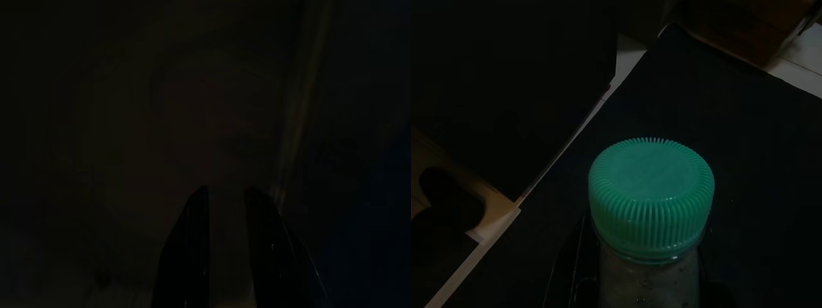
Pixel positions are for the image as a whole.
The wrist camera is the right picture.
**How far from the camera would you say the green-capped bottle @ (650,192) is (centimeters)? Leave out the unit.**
6.4

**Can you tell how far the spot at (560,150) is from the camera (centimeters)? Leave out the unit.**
63.3

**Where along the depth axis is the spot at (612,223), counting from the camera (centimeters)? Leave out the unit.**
6.3

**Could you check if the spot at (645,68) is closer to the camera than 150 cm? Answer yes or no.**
yes

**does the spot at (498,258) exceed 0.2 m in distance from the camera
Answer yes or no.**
yes

